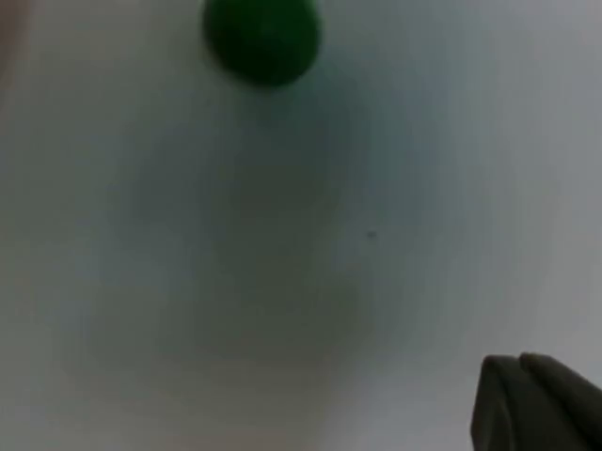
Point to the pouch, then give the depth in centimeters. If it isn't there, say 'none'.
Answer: none
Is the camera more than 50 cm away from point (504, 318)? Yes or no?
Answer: no
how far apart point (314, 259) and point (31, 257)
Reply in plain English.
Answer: The distance separating point (314, 259) and point (31, 257) is roughly 11.3 cm.
